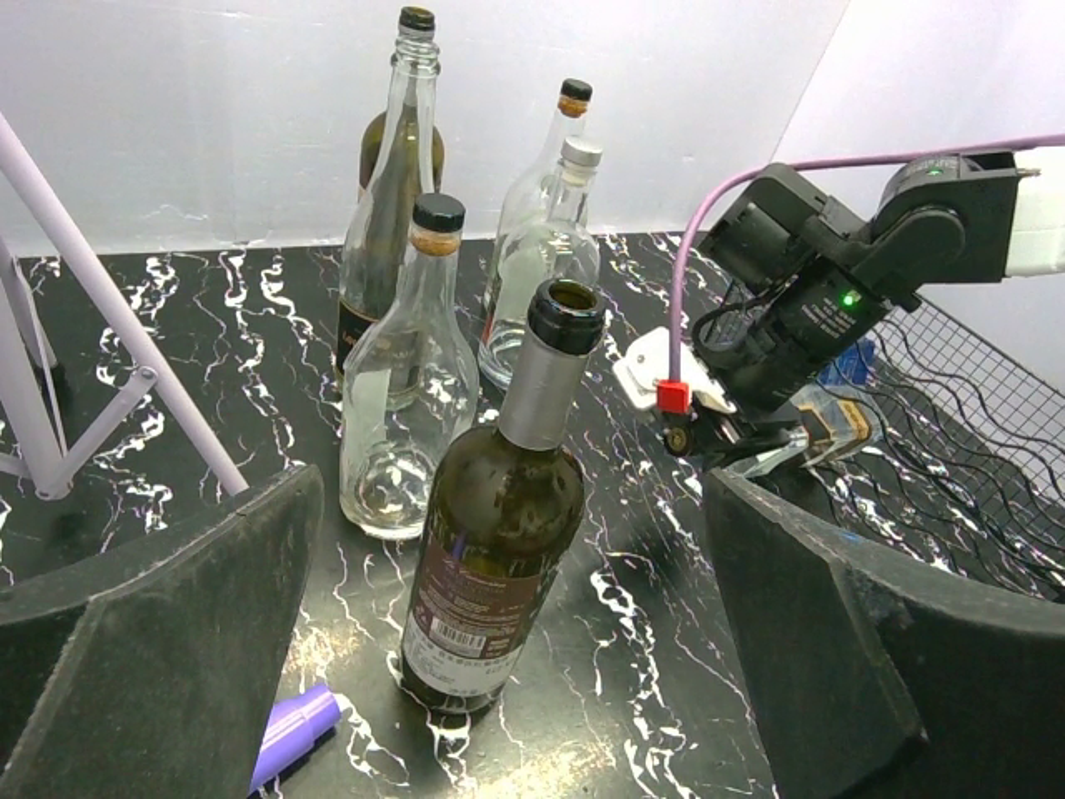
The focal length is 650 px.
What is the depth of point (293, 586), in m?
0.13
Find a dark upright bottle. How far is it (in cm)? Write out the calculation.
Pixel: (496, 551)
Opposite edges: (440, 466), (576, 528)
Span in pixels = sqrt((576 - 440)^2 + (528 - 466)^2) = 149 px
Actual span ≈ 7.0 cm
Distance from the camera = focal length * actual span / span in pixels = 650 * 7.0 / 149 = 30.5 cm
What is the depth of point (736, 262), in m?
0.42
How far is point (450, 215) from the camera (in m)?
0.35
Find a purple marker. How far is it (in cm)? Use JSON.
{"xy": [292, 733], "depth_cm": 35.5}
